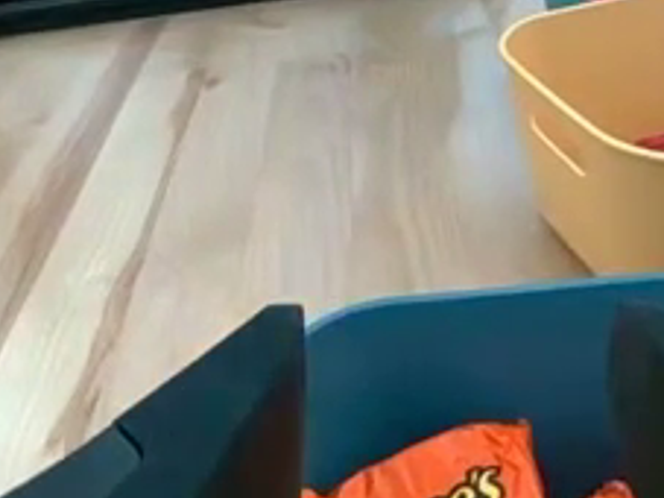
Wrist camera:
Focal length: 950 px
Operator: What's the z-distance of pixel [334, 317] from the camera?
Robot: About 23.6 cm.
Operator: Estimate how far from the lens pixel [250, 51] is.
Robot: Estimated at 63.0 cm.
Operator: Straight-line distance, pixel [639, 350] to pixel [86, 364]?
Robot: Roughly 29.9 cm.
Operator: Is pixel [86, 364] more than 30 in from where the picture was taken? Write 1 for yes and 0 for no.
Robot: 0
